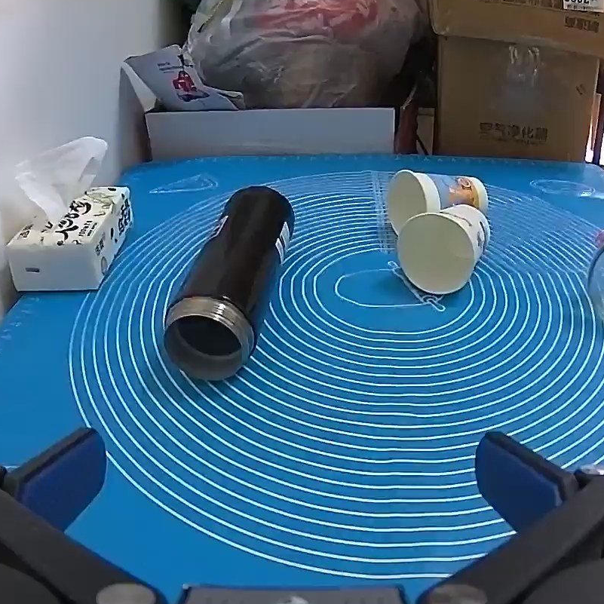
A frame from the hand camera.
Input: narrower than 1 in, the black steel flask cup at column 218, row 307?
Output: no
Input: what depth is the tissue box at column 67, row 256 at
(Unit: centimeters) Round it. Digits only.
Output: 47
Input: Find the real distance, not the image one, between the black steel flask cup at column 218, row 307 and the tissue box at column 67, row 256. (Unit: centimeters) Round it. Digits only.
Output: 20
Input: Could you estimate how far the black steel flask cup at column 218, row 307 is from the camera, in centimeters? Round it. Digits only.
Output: 36
